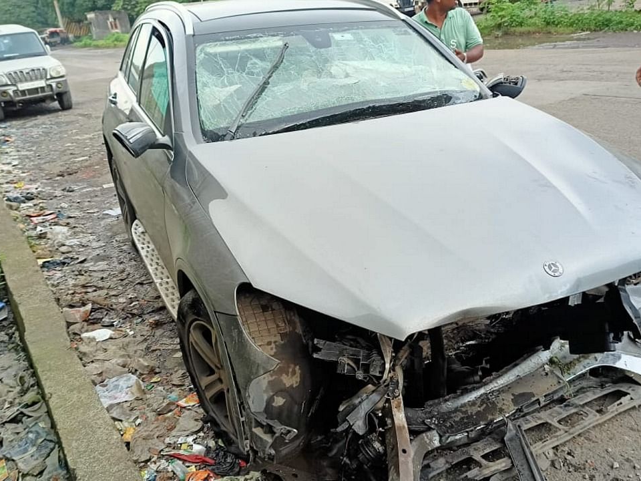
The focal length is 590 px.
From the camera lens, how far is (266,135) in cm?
275

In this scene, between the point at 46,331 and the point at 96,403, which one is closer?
the point at 96,403

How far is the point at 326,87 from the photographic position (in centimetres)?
307

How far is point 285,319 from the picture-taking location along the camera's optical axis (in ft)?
7.06

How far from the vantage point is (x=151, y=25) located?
12.4 feet

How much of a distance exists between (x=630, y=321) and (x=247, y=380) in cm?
144

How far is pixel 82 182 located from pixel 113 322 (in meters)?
3.81

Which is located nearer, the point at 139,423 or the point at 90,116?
the point at 139,423

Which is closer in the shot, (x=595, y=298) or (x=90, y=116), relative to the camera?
(x=595, y=298)

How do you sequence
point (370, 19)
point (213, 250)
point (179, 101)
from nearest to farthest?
point (213, 250) → point (179, 101) → point (370, 19)

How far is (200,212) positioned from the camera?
2.44 m

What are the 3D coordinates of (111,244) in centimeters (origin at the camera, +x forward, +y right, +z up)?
(521, -183, -3)

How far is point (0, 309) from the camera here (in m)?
4.15

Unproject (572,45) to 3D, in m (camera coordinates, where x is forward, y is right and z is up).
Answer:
(14.14, 6.04, 4.68)

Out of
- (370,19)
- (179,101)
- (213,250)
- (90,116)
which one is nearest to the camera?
(213,250)

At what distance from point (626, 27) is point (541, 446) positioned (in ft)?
52.1

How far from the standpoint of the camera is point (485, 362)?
2.37 metres

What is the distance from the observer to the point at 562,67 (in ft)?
35.7

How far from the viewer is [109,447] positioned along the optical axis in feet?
8.62

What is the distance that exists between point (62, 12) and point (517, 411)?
73.6 m

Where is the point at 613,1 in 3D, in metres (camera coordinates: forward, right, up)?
(16.88, 8.37, 6.84)

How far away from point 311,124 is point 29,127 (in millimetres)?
10089

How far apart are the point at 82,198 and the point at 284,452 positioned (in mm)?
5285
